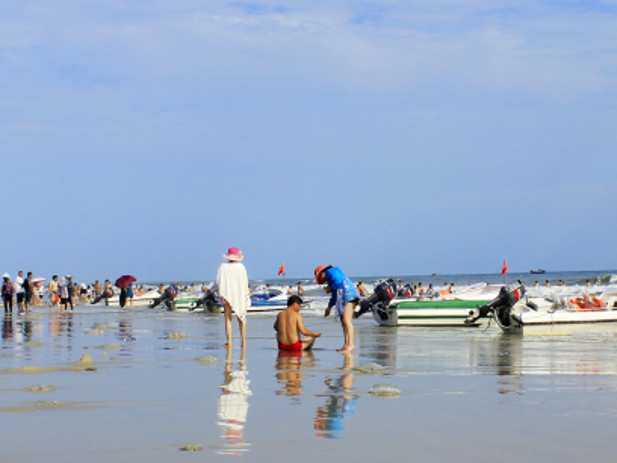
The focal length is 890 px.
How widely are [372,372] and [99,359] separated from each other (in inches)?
208

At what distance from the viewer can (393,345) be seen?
18776 mm

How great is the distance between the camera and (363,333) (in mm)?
23697

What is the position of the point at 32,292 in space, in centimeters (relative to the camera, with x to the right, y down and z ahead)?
(-1435, 326, 4843)

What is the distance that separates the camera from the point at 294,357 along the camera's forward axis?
537 inches

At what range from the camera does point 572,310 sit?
73.9 ft

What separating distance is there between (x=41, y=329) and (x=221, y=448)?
71.8 ft

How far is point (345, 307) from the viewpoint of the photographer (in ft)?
48.9

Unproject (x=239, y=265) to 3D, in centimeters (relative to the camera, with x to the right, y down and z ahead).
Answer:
(-108, 57, 1467)

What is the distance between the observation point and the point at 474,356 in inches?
624

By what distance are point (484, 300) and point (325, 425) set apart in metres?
17.5

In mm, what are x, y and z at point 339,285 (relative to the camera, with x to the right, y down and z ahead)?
(687, 1124, 18359)

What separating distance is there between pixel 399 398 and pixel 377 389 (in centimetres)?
61

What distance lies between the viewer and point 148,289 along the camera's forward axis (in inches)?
2507

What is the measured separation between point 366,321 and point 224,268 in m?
15.9

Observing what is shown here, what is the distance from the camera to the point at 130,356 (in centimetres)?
1603

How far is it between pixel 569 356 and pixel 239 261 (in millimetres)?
6174

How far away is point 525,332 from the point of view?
22.3m
